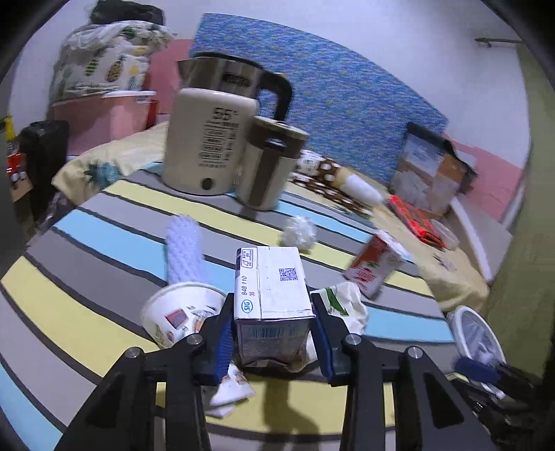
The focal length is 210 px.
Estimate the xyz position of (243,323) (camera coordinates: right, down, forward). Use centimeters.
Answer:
(-1.4, 3.6, 9.1)

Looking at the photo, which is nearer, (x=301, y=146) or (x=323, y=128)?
(x=301, y=146)

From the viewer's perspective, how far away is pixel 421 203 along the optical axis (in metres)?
1.07

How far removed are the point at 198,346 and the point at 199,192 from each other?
0.27 meters

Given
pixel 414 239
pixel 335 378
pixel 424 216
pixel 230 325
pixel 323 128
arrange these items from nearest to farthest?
pixel 335 378 < pixel 230 325 < pixel 414 239 < pixel 424 216 < pixel 323 128

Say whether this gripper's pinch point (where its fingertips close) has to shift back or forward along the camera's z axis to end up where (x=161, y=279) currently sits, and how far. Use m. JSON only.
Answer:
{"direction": "forward", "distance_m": 0.038}

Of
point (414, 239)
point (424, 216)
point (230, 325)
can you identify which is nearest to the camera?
point (230, 325)

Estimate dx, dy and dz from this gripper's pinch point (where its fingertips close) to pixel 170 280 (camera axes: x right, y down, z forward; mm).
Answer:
(-77, -7, 13)

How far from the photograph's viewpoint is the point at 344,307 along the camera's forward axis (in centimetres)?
14.8

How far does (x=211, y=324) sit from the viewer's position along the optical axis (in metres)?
0.09

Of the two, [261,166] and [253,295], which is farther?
[261,166]

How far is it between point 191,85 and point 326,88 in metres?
1.23

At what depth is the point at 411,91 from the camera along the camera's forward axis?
1.01 m

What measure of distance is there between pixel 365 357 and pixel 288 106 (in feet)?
1.28

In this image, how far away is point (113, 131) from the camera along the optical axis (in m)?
0.63

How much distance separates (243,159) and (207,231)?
13.1 centimetres

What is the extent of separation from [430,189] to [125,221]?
1.41 metres

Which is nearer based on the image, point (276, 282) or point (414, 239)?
point (276, 282)

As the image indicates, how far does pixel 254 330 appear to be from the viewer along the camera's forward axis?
9.5 cm

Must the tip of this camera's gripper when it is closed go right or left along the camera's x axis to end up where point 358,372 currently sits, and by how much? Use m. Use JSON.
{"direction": "right", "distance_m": 0.027}

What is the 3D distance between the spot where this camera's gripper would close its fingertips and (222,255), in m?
0.11

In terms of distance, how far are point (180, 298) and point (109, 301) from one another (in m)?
0.08

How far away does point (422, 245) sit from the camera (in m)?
0.75

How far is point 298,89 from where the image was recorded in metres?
1.09

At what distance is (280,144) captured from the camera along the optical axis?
0.23m

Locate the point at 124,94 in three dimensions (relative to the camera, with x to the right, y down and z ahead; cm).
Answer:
(-63.5, -62.2, 55.7)

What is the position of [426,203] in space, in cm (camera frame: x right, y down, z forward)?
(94.1, -24.4, 107.3)
